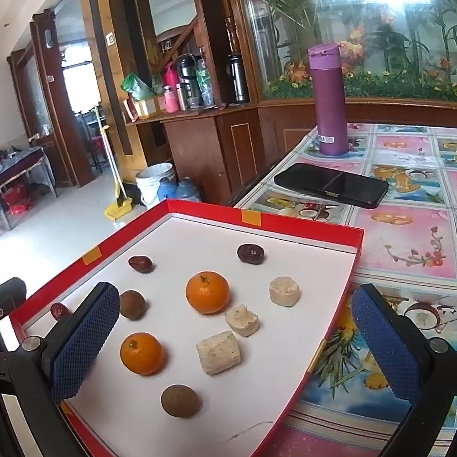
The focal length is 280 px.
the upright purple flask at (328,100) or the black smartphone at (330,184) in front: The black smartphone.
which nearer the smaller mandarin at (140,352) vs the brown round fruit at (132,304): The smaller mandarin.
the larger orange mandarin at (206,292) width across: 36 millimetres.
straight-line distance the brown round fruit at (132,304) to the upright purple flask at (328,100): 476 millimetres.
